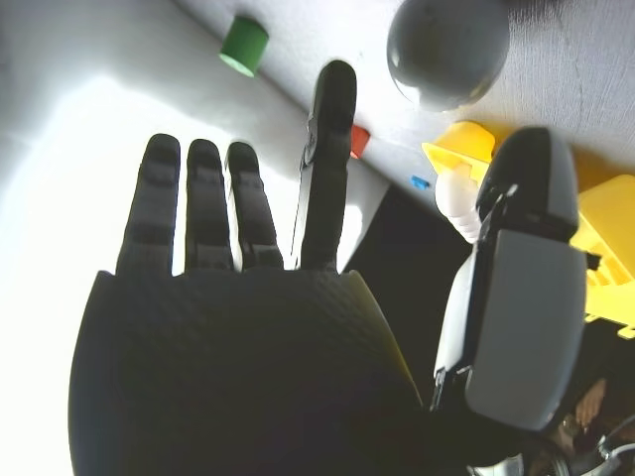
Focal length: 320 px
Query: Report the depth value at point 360,264.
Result: 79.7 centimetres
Query: Which is closest to the camera between point 467,218 and point 614,201?
Result: point 614,201
Query: the depth at point 608,213?
Result: 17.8 centimetres
Query: Estimate how far from the lens point 477,145 is.
Result: 23.0 centimetres
